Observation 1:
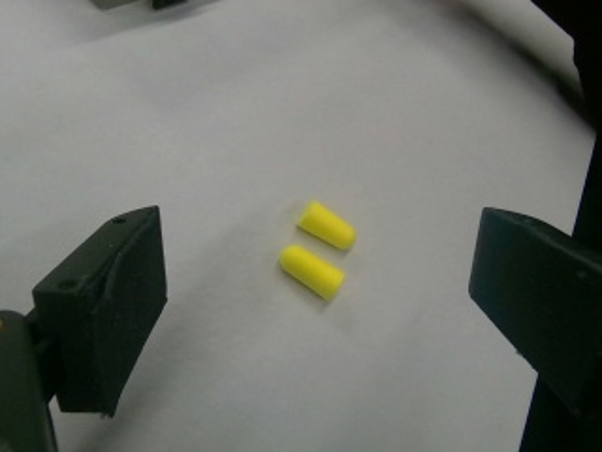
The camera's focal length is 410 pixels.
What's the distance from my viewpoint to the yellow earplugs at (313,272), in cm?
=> 15
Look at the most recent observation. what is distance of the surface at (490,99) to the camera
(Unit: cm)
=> 31
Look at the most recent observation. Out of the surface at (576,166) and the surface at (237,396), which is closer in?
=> surface at (237,396)
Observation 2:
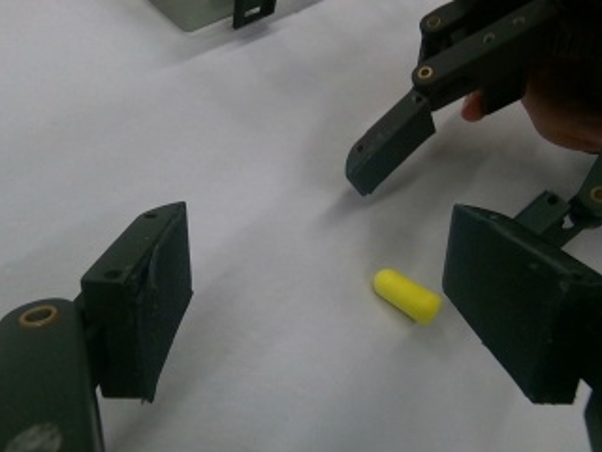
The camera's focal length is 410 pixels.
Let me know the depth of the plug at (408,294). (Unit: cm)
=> 15
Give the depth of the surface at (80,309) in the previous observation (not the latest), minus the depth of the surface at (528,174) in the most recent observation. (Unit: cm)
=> -18
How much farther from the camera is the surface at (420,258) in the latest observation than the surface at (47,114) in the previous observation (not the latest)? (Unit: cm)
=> 3
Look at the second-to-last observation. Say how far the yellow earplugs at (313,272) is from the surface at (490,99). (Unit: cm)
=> 23
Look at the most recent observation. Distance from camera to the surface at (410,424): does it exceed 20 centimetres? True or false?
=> False.
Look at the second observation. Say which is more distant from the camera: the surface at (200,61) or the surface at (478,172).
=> surface at (478,172)
